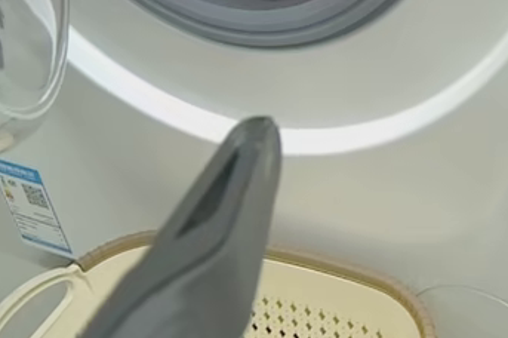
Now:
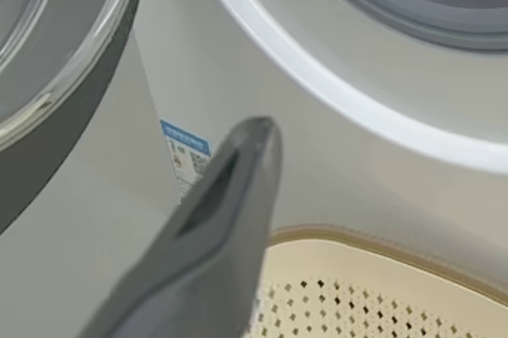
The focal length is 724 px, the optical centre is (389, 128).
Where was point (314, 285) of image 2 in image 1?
hidden
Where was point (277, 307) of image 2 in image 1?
hidden
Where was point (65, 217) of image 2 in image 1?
out of view
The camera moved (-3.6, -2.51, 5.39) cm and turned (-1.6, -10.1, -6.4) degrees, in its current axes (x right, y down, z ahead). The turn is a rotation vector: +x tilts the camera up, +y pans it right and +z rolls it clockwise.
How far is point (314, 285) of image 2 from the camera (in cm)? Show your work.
Match in image 1: hidden, so can't triangulate
Estimated depth ≈ 55.7 cm
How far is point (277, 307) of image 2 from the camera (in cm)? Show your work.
Match in image 1: hidden, so can't triangulate
Estimated depth ≈ 55.3 cm
